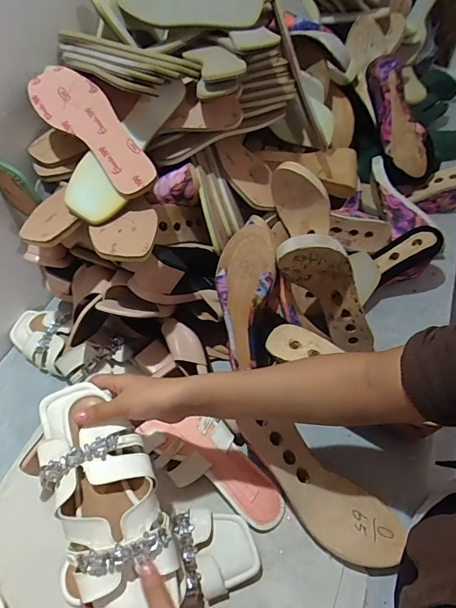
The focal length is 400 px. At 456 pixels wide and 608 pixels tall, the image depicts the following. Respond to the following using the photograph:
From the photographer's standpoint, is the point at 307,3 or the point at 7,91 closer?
the point at 7,91

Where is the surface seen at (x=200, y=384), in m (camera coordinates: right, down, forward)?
(-0.029, 0.085, 0.423)

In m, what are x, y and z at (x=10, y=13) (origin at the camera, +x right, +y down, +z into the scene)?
(-0.297, -0.395, 0.547)

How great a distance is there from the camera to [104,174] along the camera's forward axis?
0.531 meters

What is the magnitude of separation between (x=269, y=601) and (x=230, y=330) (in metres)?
0.324

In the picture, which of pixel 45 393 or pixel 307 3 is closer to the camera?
pixel 45 393

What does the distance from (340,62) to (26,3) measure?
52.8 centimetres

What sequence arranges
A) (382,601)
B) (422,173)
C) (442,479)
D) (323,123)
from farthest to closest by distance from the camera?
1. (422,173)
2. (323,123)
3. (442,479)
4. (382,601)

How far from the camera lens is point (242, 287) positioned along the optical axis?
21.60 inches

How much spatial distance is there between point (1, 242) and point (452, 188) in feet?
2.623

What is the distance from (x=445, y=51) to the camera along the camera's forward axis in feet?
3.359

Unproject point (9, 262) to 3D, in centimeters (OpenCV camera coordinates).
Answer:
(-35.7, -6.8, 65.6)

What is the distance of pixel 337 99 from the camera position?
2.530 feet

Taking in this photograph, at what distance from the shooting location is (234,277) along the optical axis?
54.8 cm

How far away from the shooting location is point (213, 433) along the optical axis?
55.4 centimetres

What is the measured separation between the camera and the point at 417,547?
0.383 m

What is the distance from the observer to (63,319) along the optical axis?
0.686 meters

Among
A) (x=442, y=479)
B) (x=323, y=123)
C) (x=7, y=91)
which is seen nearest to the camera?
(x=442, y=479)

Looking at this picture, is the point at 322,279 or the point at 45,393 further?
the point at 45,393

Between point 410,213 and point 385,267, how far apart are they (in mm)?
135

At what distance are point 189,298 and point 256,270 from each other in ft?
0.368

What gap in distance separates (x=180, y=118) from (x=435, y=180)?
517 millimetres

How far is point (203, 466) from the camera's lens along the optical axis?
0.530m
